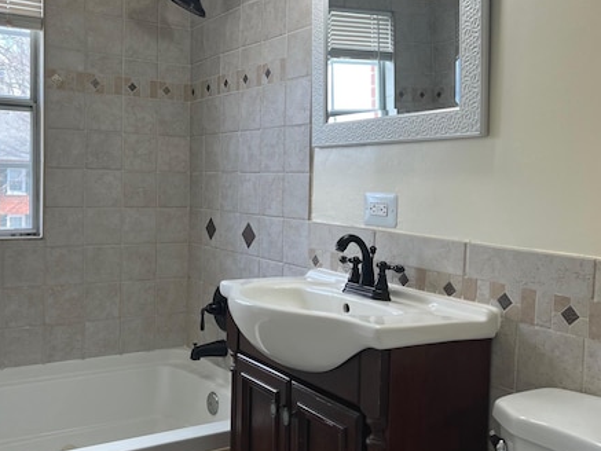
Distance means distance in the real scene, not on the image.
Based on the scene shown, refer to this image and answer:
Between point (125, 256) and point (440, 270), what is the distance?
1681mm

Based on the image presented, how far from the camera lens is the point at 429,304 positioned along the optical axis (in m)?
1.73

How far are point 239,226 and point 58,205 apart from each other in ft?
2.71

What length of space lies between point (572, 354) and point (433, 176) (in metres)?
0.58

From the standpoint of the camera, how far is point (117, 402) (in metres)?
2.88

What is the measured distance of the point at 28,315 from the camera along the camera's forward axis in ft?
8.89

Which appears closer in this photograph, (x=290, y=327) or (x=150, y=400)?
(x=290, y=327)

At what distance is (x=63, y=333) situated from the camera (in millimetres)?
2803

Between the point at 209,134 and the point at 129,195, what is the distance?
48 centimetres

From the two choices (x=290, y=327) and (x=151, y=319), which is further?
(x=151, y=319)

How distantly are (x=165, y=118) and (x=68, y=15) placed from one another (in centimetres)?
63

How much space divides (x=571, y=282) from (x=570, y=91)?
423 millimetres

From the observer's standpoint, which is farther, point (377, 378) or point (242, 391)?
point (242, 391)

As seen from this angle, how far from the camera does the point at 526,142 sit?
1.54 m

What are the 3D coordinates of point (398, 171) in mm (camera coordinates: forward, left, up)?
(1899, -286, 162)

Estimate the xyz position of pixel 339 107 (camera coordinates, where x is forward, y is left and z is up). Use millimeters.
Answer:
(2104, -126, 390)

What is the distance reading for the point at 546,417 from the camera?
1.26m

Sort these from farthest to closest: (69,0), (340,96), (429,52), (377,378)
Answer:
(69,0) → (340,96) → (429,52) → (377,378)

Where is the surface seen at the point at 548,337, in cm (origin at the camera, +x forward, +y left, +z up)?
(151, -56, -26)

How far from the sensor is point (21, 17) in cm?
262

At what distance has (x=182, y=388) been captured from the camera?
2917mm

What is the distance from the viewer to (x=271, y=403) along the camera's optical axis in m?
1.75

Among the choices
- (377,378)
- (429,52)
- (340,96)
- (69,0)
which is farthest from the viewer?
(69,0)
